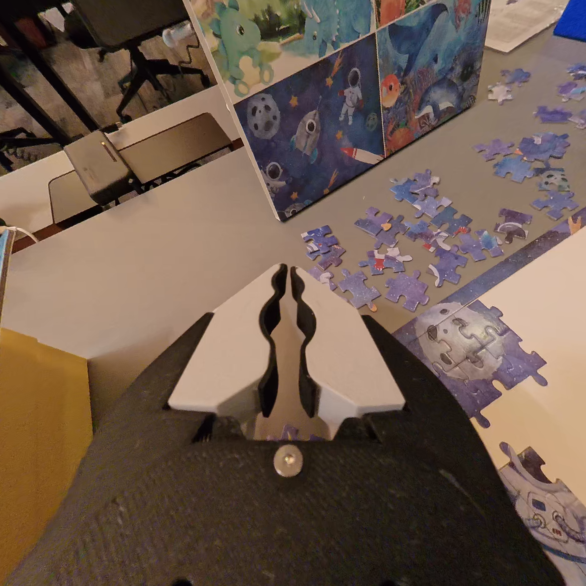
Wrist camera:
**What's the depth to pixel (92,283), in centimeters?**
26.9

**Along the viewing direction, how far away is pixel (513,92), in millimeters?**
318

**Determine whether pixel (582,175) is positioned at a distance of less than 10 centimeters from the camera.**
no

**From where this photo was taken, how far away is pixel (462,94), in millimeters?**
297

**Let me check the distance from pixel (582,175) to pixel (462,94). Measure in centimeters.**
15.8

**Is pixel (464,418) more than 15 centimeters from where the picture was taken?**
no

